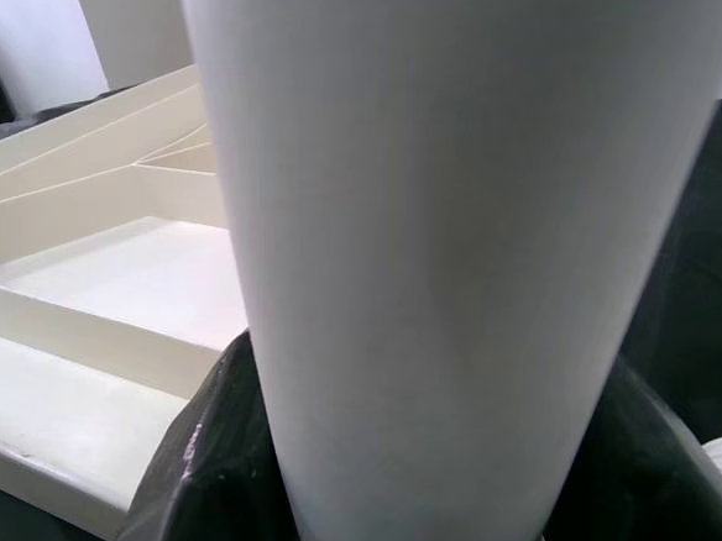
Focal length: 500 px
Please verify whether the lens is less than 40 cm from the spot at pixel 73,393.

yes

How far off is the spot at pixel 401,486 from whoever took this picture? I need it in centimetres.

5.4 cm

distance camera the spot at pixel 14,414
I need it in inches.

6.0 in

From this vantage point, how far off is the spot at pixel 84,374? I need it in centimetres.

16.6 cm

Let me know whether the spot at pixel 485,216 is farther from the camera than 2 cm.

yes

